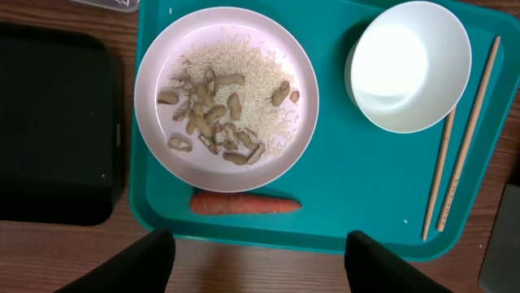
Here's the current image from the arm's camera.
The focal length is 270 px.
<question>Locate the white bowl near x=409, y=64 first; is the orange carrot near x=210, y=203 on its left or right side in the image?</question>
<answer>Left</answer>
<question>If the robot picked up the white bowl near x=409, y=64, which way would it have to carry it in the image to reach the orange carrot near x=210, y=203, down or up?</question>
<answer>Down</answer>
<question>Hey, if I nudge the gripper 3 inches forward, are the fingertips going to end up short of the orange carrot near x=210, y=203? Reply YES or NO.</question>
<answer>YES</answer>
